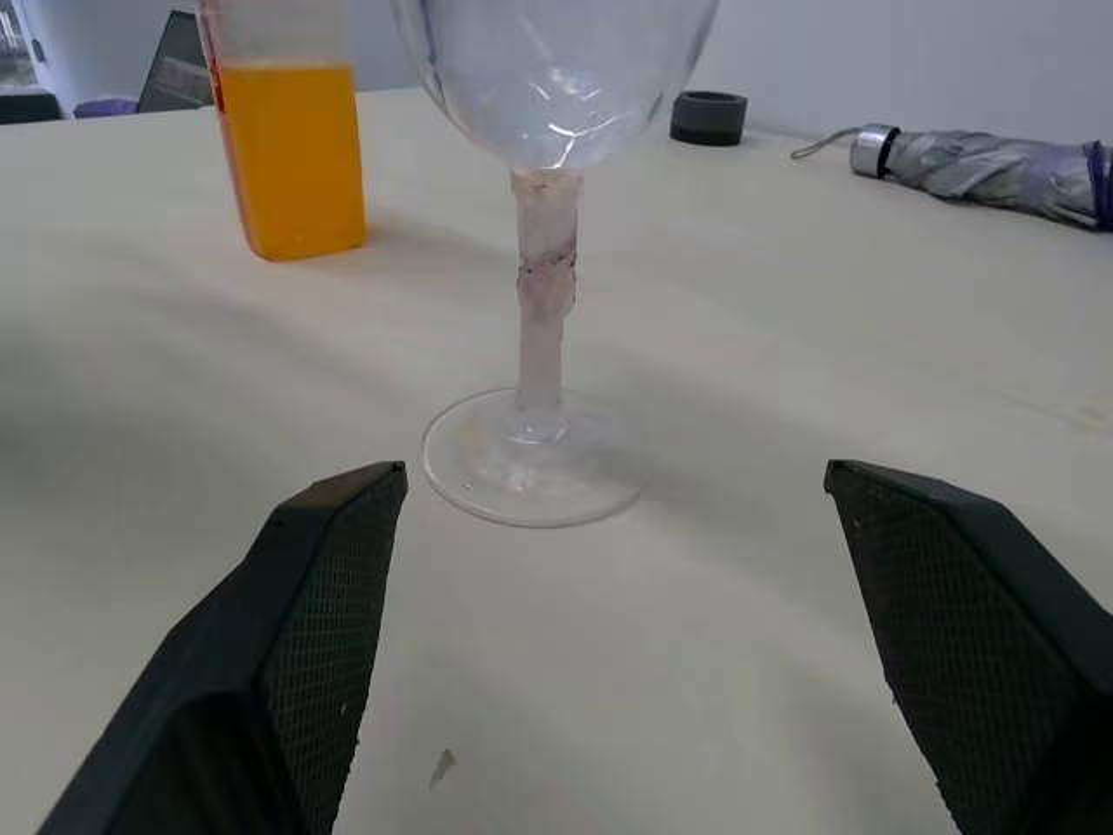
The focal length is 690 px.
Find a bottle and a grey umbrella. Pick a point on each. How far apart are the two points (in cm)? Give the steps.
Bottle: at (280, 56), depth: about 28.7 cm
Grey umbrella: at (1033, 178), depth: about 43.8 cm
Gap in the image plane: about 42.6 cm
Depth gap = 43.8 - 28.7 = 15.1 cm
Total distance = sqrt(gap in the image plane^2 + depth gap^2) = sqrt(42.6^2 + 15.1^2) = 45.2 cm
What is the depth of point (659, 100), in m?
0.140
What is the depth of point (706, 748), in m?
0.123
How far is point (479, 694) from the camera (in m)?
0.132
